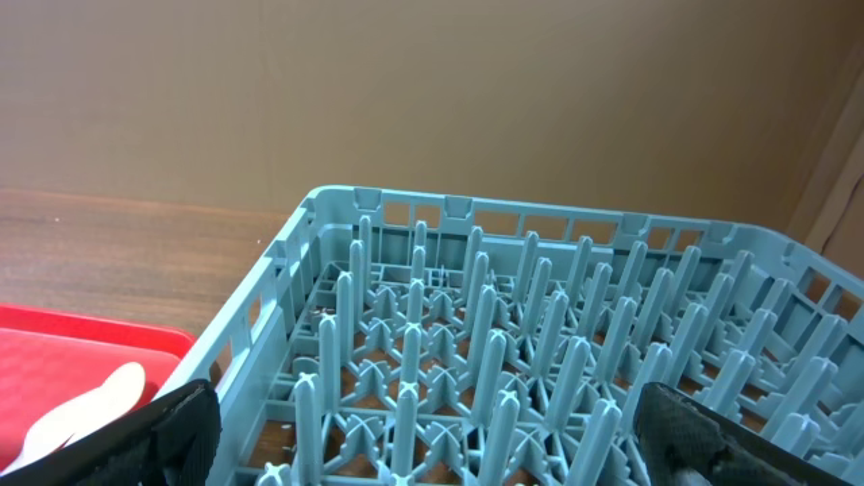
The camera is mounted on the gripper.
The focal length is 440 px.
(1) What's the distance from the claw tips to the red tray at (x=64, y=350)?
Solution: About 38.3 cm.
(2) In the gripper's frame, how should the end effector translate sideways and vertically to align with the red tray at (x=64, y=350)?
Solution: 28.9 cm to the left; 14.9 cm down.
